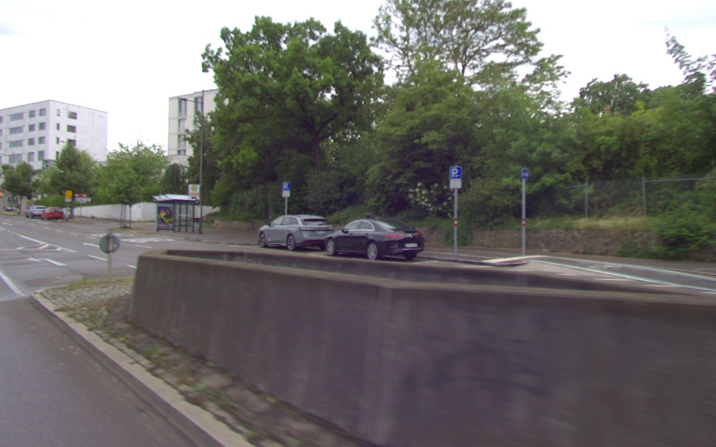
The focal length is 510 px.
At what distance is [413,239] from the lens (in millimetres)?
17051

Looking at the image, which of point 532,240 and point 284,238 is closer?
point 532,240

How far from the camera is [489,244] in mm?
21459

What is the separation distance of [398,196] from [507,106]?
8069 mm

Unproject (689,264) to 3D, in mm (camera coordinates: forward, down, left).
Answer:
(14481, 1194, -9824)

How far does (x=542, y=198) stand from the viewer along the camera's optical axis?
20875 mm

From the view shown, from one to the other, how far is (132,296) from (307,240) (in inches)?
498

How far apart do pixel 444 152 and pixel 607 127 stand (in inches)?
286

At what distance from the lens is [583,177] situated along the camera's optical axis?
2225 cm

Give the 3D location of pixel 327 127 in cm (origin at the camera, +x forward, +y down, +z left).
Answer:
(3968, -718, 226)

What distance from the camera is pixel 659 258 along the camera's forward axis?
15474 millimetres

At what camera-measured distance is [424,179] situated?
27143 mm

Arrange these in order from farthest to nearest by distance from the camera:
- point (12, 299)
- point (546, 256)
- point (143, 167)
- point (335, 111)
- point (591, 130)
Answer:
point (143, 167)
point (335, 111)
point (591, 130)
point (546, 256)
point (12, 299)

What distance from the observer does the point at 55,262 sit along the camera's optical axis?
20.3m

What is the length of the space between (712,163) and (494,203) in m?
7.82

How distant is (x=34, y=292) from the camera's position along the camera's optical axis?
11843 mm

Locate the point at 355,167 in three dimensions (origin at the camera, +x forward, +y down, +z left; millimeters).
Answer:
(33816, -3549, 110)

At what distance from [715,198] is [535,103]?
1060 cm

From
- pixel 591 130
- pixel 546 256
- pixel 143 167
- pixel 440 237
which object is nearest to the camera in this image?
pixel 546 256

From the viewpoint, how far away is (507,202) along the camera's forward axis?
20.7 m

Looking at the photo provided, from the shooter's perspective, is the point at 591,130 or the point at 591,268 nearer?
the point at 591,268

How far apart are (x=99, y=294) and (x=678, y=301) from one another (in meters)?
10.5
